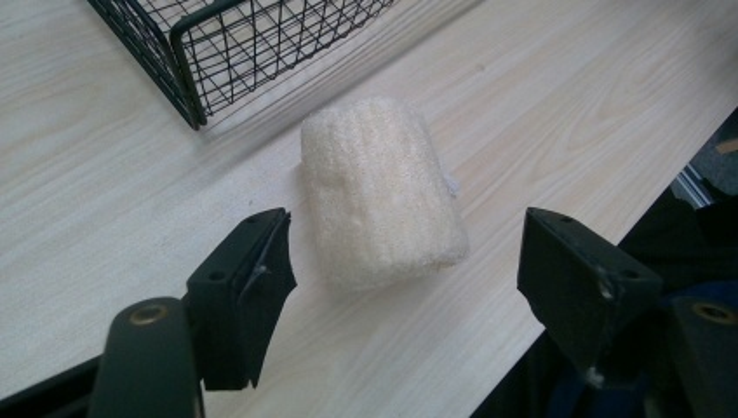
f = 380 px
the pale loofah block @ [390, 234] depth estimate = 6 inches.
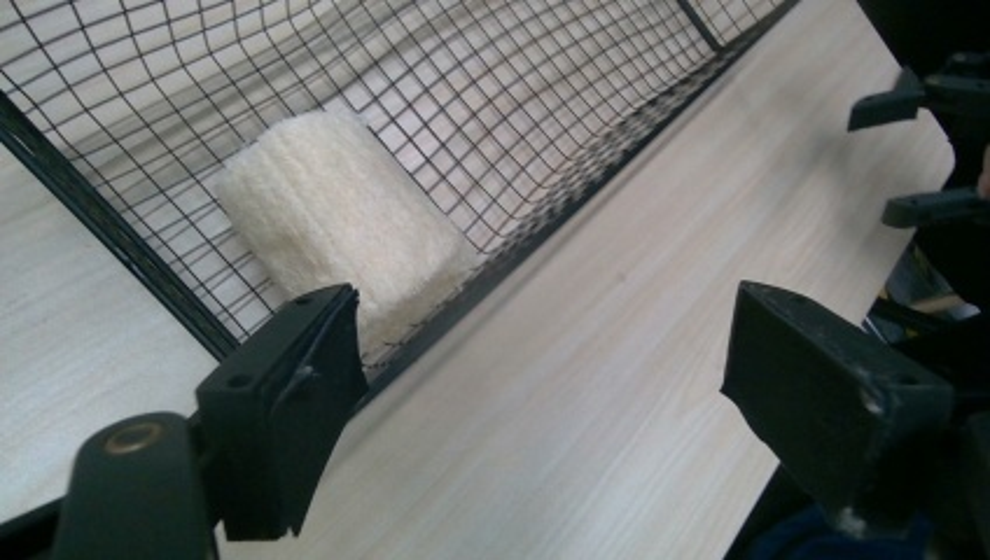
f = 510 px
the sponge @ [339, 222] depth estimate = 6 inches.
